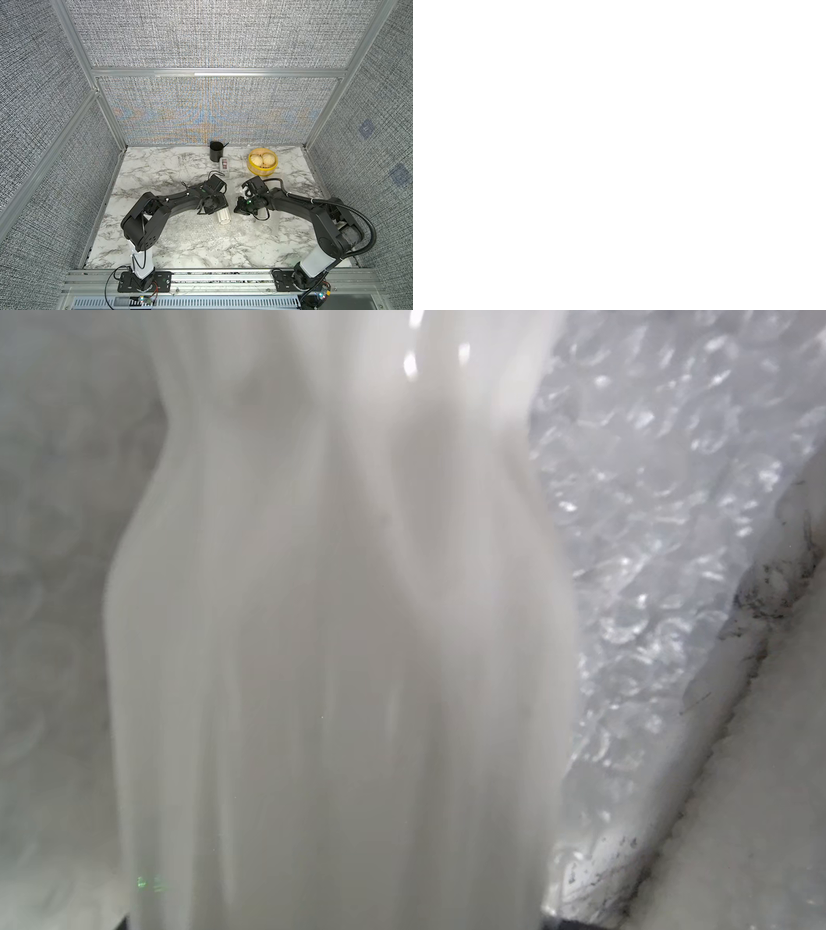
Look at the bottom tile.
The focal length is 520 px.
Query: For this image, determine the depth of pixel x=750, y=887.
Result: Around 0.21 meters.
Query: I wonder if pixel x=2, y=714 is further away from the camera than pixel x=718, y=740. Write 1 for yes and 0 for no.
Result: 0
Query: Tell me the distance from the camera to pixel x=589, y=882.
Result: Around 0.22 meters.
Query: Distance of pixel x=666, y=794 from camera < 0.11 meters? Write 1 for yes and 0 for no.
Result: 0
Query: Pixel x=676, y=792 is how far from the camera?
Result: Around 0.25 meters.
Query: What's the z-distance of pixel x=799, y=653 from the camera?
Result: Around 0.24 meters.
